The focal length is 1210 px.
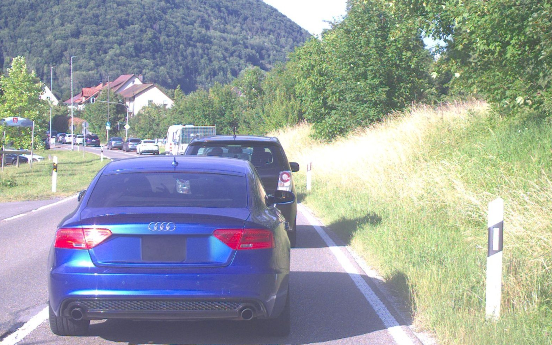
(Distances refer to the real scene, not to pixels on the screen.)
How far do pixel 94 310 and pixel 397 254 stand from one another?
6.63m

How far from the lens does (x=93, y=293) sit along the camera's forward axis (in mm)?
8302

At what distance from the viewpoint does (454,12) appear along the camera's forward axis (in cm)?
2588

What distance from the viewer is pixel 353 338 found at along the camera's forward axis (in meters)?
9.43

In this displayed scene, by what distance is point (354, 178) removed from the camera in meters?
32.9

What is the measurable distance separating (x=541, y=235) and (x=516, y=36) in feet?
47.0

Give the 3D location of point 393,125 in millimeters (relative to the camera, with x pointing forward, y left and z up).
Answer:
(50090, -4884, 1915)

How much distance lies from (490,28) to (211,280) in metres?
17.5

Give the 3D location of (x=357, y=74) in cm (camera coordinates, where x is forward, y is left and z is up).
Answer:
(5741, -386, 465)

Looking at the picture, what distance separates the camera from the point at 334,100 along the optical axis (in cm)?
6483

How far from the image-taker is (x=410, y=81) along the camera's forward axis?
5724 centimetres

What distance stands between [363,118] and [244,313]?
48.7 m

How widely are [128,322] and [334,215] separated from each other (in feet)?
53.8

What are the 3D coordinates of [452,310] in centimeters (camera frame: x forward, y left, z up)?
(1007, -147, -114)

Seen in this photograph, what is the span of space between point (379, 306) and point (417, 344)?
2.05 m

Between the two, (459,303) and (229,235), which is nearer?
(229,235)

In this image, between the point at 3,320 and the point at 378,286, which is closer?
the point at 3,320

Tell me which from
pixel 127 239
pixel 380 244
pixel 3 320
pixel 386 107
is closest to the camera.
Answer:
pixel 127 239

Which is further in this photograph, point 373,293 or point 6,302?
point 373,293

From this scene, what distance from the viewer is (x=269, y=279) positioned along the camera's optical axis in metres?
8.38

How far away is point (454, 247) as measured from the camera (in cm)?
1528

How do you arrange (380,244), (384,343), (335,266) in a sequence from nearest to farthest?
(384,343) → (335,266) → (380,244)

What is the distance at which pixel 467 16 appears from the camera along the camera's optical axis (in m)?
23.2
